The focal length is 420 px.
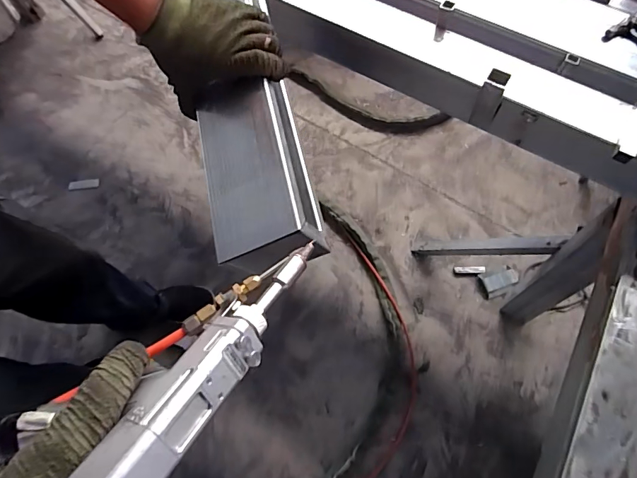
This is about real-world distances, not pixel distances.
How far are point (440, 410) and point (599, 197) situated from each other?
84.3cm

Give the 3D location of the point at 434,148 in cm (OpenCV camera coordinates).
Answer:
(40.0, -31.1, 143.3)

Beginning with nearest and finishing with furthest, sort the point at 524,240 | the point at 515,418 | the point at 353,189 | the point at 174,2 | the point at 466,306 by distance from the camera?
1. the point at 174,2
2. the point at 524,240
3. the point at 515,418
4. the point at 466,306
5. the point at 353,189

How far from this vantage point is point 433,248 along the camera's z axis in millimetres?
1221

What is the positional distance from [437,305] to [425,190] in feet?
1.258

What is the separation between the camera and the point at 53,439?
0.244 metres

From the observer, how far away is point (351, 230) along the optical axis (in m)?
1.285

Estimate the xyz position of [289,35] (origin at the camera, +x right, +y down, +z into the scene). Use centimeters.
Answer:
(-5.0, -35.4, 72.0)

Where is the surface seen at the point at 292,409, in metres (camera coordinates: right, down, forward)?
(-0.070, 0.456, 1.114)

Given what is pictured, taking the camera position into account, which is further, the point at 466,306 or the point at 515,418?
the point at 466,306

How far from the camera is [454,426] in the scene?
1.072 meters

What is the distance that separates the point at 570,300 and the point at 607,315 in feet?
2.291

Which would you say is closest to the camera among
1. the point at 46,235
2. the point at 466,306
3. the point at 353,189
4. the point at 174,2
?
the point at 174,2

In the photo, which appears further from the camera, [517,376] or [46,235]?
[517,376]

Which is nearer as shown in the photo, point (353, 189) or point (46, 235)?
point (46, 235)

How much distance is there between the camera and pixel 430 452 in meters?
1.088

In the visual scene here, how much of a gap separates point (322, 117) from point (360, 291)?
65.2 centimetres

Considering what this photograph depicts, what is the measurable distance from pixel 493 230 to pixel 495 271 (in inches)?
5.70

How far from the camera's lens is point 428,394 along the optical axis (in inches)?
43.91

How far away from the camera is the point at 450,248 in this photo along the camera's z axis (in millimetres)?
1187

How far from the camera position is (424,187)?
1364 mm

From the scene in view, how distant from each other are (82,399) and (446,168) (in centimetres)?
131.5

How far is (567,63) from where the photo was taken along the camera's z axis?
2.171 feet
